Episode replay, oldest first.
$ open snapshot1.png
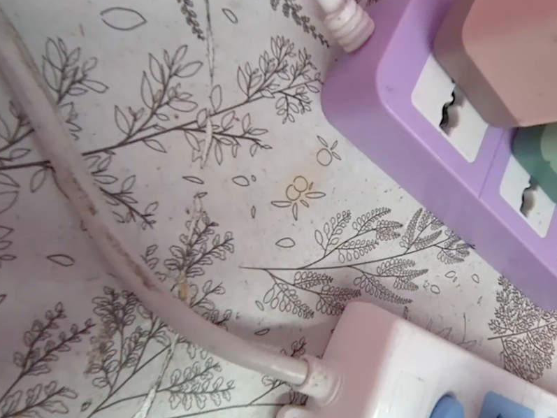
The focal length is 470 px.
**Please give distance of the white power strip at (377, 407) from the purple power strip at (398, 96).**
87 millimeters

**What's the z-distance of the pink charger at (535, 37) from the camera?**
110 millimeters

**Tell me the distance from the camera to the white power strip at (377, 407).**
135 millimeters

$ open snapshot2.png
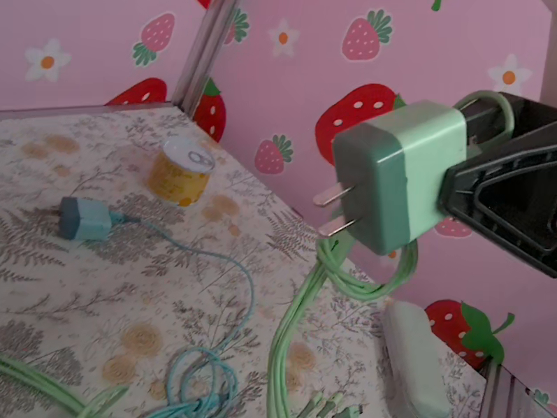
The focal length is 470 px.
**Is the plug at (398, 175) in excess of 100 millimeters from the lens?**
yes

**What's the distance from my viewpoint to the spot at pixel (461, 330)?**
783 millimeters

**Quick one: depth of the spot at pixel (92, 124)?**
754 millimeters

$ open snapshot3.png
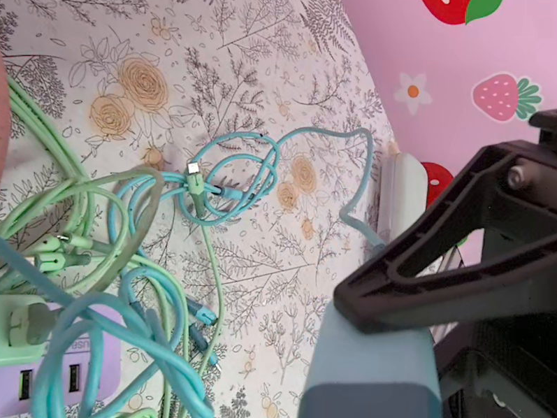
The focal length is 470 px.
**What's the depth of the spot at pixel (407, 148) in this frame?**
759 millimeters

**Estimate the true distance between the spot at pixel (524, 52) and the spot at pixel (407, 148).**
232 millimeters

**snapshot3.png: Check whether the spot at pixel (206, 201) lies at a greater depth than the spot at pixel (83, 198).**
yes

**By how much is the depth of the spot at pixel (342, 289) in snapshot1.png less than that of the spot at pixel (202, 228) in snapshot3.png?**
213 millimeters

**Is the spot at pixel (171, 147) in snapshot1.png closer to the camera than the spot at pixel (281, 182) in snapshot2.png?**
yes

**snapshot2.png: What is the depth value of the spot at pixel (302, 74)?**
834 millimeters

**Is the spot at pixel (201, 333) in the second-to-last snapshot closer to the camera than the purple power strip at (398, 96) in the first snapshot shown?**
no

